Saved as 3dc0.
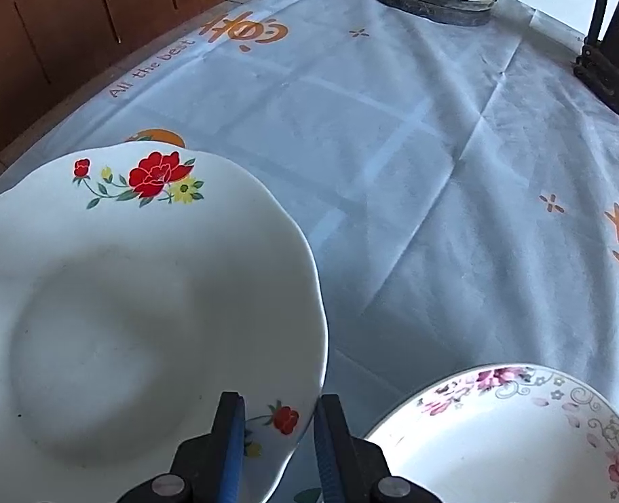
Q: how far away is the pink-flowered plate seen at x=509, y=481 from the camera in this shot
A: 16.2 centimeters
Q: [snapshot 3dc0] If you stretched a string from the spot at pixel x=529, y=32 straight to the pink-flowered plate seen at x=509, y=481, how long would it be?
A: 52.4 centimeters
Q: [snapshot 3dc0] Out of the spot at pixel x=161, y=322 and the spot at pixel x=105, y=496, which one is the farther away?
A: The spot at pixel x=161, y=322
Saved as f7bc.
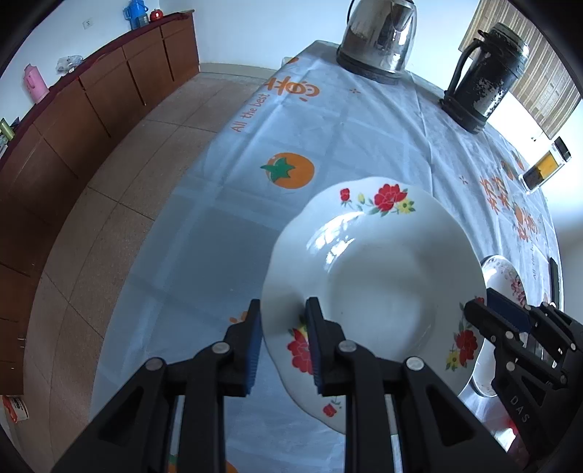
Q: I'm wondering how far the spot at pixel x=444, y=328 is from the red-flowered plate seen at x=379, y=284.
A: 6.9 centimeters
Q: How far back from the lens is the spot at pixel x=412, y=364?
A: 6.3 centimeters
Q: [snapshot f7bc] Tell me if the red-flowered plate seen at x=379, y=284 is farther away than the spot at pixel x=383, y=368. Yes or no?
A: Yes
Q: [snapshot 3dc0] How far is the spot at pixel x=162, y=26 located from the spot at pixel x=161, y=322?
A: 225.3 centimeters
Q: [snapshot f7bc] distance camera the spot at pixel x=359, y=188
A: 14.5 centimeters
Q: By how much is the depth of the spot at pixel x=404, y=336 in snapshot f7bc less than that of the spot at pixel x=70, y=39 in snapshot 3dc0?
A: 134.1 centimeters
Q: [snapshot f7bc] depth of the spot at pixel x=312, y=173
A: 23.6 centimeters
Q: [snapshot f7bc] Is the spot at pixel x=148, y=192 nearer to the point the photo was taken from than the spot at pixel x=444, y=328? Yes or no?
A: No
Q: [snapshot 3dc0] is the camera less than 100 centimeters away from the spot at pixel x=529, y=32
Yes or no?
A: Yes
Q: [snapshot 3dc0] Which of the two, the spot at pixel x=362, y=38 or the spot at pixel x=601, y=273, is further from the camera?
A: The spot at pixel x=362, y=38
